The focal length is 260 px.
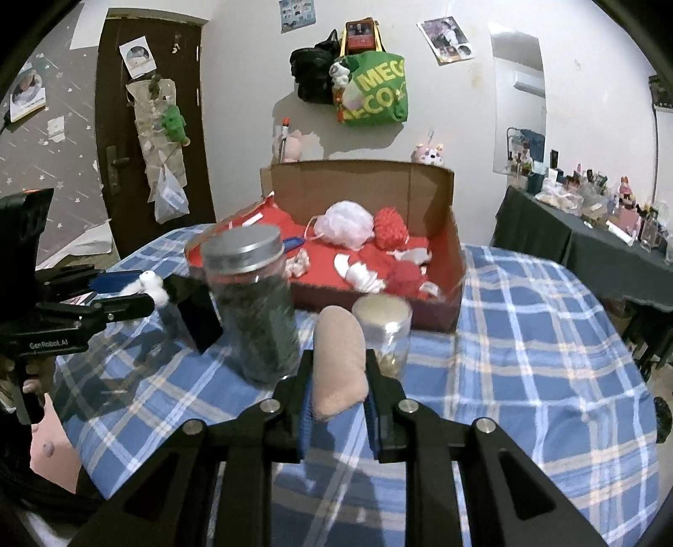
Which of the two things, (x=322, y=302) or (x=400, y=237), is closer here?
(x=322, y=302)

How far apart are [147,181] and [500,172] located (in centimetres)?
186.5

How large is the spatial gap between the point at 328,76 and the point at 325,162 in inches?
32.62

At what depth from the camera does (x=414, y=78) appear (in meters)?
0.883

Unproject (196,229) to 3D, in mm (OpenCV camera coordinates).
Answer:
(-366, -164, 588)

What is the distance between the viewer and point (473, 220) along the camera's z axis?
3.886 feet

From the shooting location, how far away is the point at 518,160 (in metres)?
0.914

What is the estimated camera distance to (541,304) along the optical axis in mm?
270

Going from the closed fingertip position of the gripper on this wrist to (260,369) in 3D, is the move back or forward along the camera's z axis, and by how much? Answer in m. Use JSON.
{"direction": "forward", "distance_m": 0.060}

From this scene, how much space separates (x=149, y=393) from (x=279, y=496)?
0.538 feet

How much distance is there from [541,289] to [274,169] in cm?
53.7

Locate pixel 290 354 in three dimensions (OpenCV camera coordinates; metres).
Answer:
(-0.037, 0.049, 0.195)

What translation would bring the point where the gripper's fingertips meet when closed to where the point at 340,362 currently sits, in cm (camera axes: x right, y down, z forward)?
(0.0, -0.9, -3.2)

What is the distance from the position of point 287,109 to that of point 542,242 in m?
1.365

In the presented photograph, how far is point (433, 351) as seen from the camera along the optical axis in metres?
0.231

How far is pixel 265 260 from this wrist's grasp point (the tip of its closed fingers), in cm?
7.3

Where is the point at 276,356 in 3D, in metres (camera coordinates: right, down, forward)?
(-0.045, 0.048, 0.187)

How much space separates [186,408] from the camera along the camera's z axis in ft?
0.598

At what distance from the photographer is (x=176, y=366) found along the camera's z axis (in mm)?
221

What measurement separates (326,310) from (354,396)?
0.051 m

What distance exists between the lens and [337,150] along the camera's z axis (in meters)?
1.209

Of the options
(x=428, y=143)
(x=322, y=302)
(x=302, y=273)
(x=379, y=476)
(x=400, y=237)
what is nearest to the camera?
(x=379, y=476)

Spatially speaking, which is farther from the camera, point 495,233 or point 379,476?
point 495,233

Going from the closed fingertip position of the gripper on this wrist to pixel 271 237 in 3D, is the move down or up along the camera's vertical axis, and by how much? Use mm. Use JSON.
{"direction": "up", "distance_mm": 70}

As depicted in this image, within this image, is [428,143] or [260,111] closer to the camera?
[428,143]

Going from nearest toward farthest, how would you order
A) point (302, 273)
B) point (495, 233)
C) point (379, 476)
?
point (379, 476), point (302, 273), point (495, 233)

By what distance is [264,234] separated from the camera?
158mm
